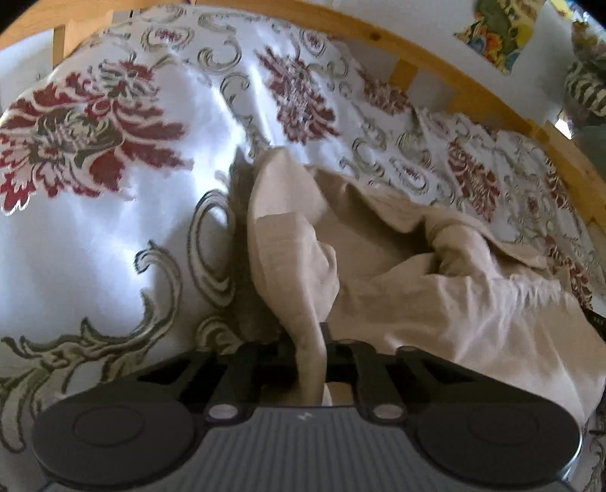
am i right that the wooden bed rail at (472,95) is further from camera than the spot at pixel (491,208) Yes.
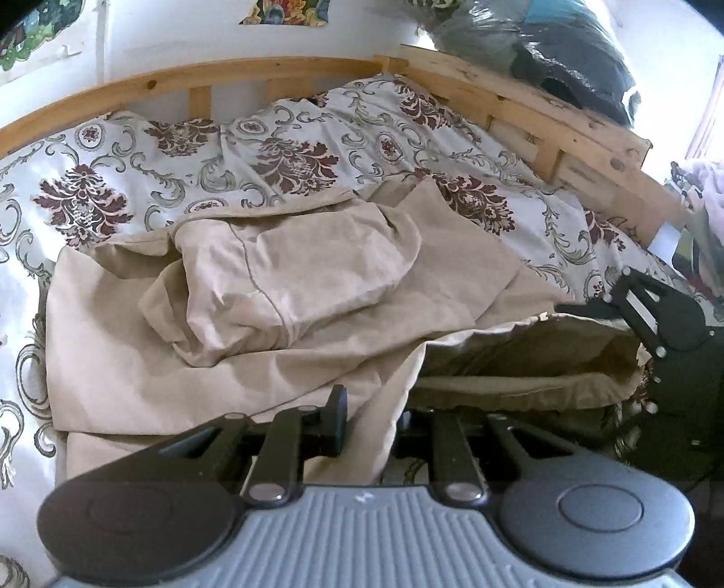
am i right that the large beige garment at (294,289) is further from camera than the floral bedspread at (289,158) No.
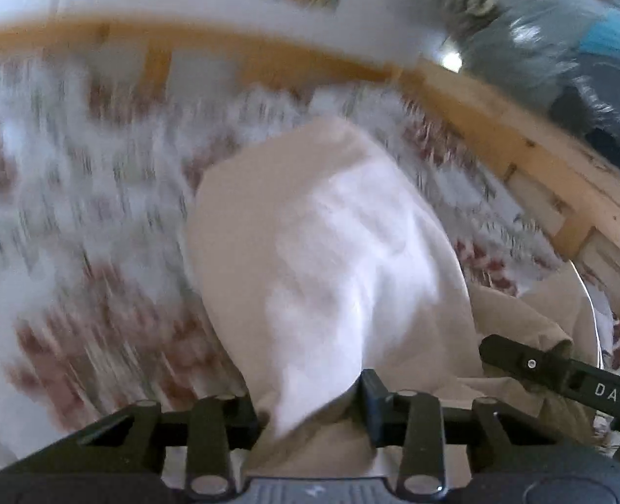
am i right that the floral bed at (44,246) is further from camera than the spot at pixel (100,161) No.
